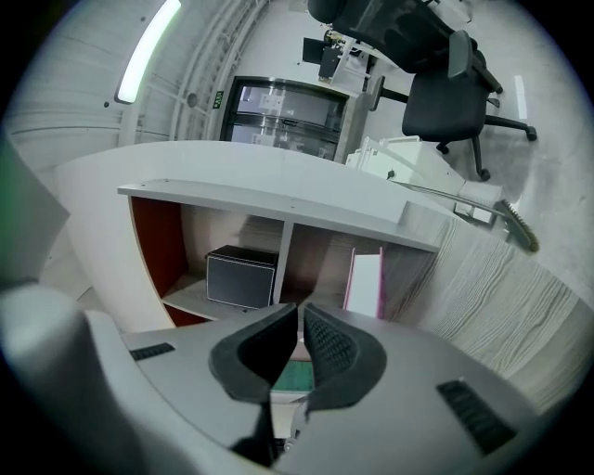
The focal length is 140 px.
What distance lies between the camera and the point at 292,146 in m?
2.530

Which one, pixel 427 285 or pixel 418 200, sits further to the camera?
pixel 418 200

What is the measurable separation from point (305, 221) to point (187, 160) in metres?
0.303

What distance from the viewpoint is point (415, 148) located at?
1.435ft

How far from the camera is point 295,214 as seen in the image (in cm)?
17.1

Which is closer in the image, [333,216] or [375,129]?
[333,216]

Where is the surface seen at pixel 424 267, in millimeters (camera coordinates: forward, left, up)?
(217, -242, -64)

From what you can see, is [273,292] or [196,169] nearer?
[273,292]

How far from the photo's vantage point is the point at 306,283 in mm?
378

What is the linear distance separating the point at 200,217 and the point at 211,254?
0.146 meters

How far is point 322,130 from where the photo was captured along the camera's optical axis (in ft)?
7.917

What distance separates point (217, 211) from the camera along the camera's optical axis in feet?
0.953

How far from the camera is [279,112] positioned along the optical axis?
2.240m

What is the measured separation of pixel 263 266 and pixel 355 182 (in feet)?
0.793

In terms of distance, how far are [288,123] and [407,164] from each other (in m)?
2.817

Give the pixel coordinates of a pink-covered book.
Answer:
[367,284]

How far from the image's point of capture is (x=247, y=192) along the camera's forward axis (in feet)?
0.762

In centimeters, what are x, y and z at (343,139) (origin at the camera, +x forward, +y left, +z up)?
(227.0, -81.8, 177.0)

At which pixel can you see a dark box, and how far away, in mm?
(242, 276), 214 mm
